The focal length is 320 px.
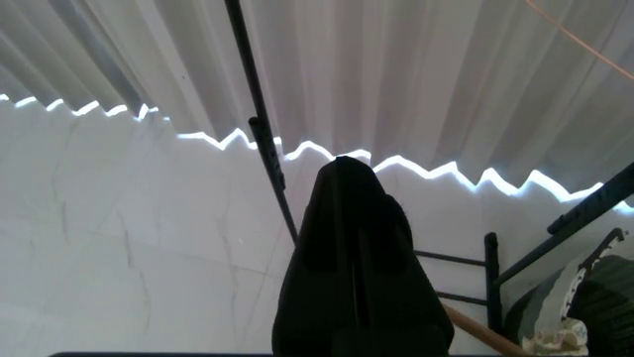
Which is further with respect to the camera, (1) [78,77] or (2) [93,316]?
(1) [78,77]

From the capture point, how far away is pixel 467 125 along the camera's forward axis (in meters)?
1.219

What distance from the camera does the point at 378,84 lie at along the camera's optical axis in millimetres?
1119

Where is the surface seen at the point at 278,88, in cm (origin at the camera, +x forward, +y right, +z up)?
(124.4, -14.0, 35.6)

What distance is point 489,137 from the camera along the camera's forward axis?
119.3 centimetres

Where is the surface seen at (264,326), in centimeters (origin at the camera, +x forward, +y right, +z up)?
(113.9, -18.2, -51.8)

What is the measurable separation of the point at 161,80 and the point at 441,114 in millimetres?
1128

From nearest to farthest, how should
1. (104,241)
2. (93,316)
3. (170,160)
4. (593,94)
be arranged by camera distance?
(593,94) → (93,316) → (104,241) → (170,160)

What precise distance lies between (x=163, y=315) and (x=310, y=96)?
3.295 feet

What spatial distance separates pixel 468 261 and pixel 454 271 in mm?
68

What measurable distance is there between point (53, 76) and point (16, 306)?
107.8 cm

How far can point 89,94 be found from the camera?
166.9 cm

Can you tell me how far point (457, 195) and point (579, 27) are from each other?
2.288ft

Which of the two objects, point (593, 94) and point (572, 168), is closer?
point (593, 94)

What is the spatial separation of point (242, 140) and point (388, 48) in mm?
827

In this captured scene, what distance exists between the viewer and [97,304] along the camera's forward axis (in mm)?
1224

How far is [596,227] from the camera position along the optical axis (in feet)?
4.049

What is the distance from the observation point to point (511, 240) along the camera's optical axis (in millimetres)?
1237

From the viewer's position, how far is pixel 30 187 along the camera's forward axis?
4.968 ft

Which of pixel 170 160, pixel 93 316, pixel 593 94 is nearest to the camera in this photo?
pixel 593 94

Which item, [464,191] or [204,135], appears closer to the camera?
[464,191]

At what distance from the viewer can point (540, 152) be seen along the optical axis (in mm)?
1181

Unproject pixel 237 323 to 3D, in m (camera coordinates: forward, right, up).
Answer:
(1.159, -0.282, -0.516)
